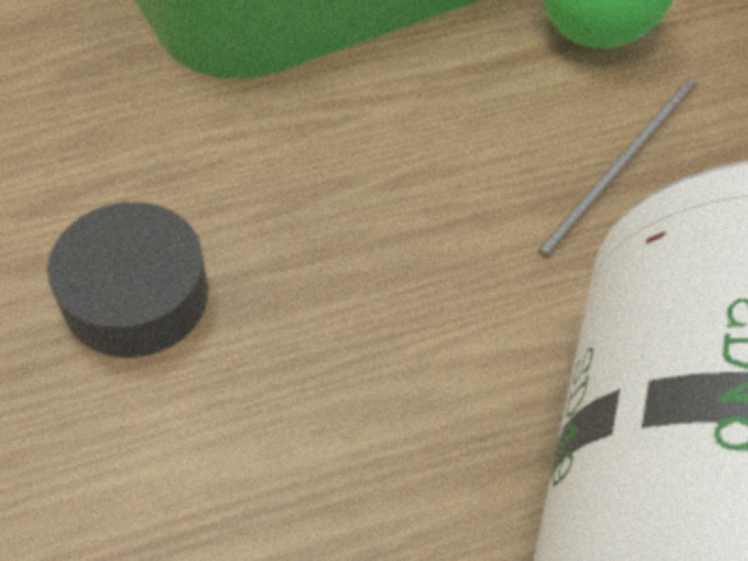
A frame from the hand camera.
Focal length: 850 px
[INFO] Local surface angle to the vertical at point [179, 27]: 1°
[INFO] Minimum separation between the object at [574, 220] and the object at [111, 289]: 9 cm
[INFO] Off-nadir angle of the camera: 36°
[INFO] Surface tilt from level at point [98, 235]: 0°
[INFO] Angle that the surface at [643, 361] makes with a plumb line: 35°
